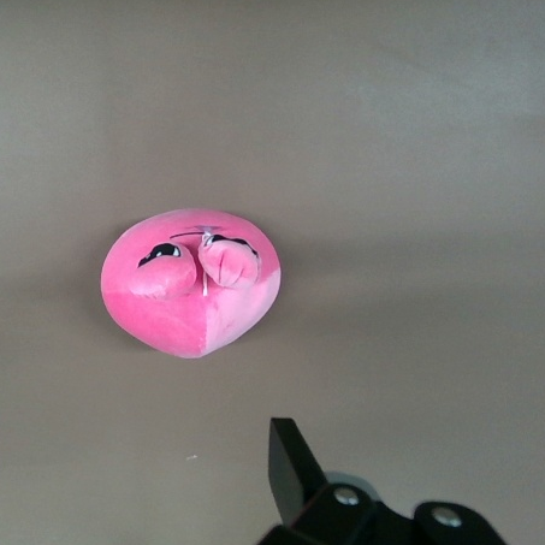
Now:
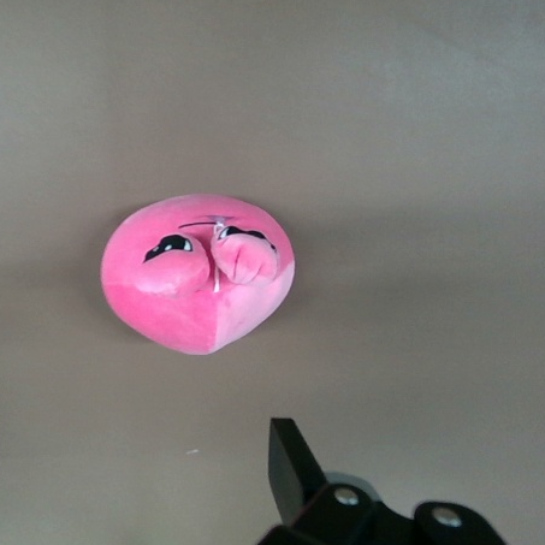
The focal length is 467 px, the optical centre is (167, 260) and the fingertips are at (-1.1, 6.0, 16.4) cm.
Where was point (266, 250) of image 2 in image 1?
[247, 254]
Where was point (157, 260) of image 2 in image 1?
[148, 265]
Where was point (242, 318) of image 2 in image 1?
[230, 321]
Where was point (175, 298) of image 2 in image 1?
[166, 299]
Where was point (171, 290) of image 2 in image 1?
[161, 291]
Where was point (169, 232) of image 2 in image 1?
[160, 242]
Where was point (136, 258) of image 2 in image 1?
[131, 265]
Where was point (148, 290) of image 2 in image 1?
[141, 293]
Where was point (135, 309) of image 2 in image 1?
[131, 315]
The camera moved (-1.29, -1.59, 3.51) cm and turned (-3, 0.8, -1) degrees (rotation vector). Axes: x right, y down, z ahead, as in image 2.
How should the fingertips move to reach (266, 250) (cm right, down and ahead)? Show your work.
Match in image 1: (247, 254)
Lens distortion: small
Corrected for the turn = (247, 254) rotated by (3, -0.8, 1) degrees = (241, 231)
Shift in x = 241 − 266 = -25 px
Pixels from centre = 241 − 167 = 74 px
Depth = (focal length × move right − pixels from centre × move ahead) ÷ shift = (467 × (-1.29) − 74 × 3.51) ÷ (-25) = (-602.43 − 259.74) ÷ (-25) = -862.17 ÷ (-25) = 34.5 cm
Right of the camera = (x − centre x) × depth ÷ focal length = (266 − 167) × 34.5 ÷ 467 = 7.3 cm
Down from the camera = (y − centre y) × depth ÷ focal length = (250 − 260) × 34.5 ÷ 467 = -0.7 cm
Offset = (right, down, depth) − fingertips = (7.3, -0.7, 34.5) − (-1.1, 6.0, 16.4) = (8.4, -6.7, 18.1) cm
Between the fingers? no
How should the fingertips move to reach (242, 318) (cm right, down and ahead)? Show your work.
Match in image 1: (230, 321)
Lens distortion: small
Corrected for the turn = (230, 321) rotated by (3, -0.8, 1) degrees = (222, 297)
Shift in y = 297 − 318 = -21 px
Pixels from centre = 297 − 260 = 37 px
Depth = (focal length × move down − pixels from centre × move ahead) ÷ shift = (467 × (-1.59) − 37 × 3.51) ÷ (-21) = (-742.53 − 129.87) ÷ (-21) = -872.4 ÷ (-21) = 41.5 cm
Right of the camera = (x − centre x) × depth ÷ focal length = (242 − 167) × 41.5 ÷ 467 = 6.7 cm
Down from the camera = (y − centre y) × depth ÷ focal length = (318 − 260) × 41.5 ÷ 467 = 5.2 cm
Offset = (right, down, depth) − fingertips = (6.7, 5.2, 41.5) − (-1.1, 6.0, 16.4) = (7.8, -0.8, 25.1) cm
Between the fingers? no
